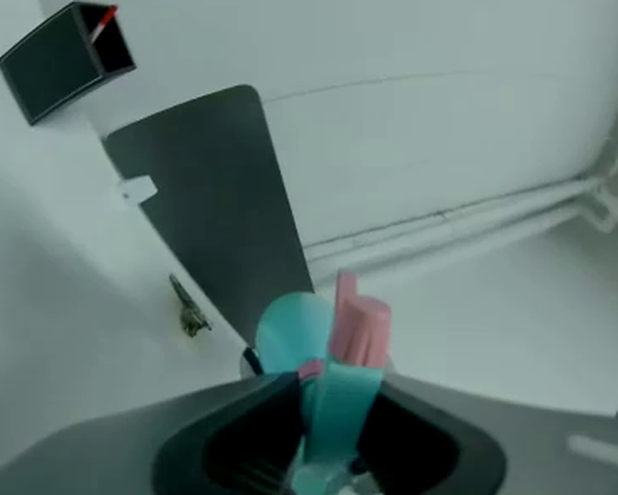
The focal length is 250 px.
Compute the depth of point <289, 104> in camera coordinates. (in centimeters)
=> 54.5 cm
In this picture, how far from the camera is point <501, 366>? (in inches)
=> 29.7 in
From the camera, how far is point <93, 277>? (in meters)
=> 0.256 m
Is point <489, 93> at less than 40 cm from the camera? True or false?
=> false
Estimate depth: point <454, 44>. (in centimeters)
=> 48.1 cm
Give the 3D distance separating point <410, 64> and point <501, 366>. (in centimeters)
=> 104.1 cm
